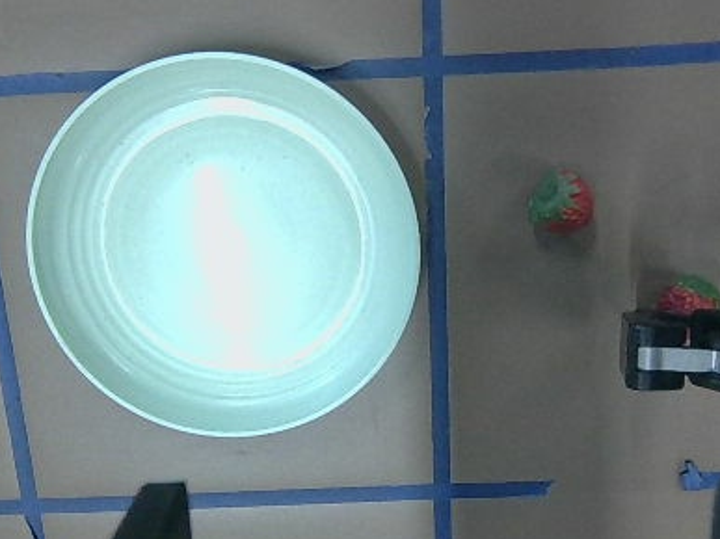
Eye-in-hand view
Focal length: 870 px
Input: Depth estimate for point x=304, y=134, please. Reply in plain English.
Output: In camera coordinates, point x=304, y=134 has a depth of 438 mm.
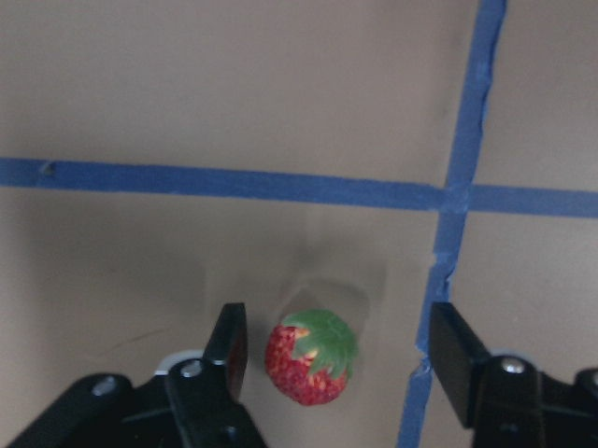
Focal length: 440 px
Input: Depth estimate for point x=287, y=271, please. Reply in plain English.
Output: In camera coordinates, point x=287, y=271 has a depth of 159 mm.
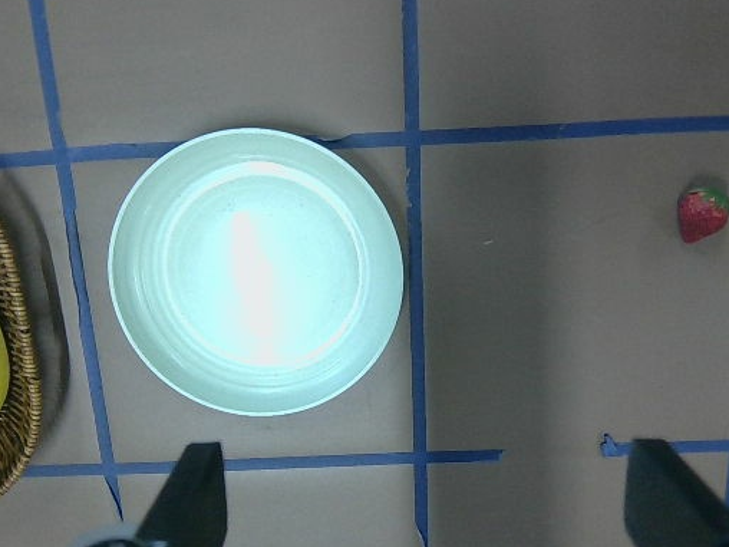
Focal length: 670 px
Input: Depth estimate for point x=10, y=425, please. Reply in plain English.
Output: In camera coordinates, point x=10, y=425 has a depth of 484 mm.
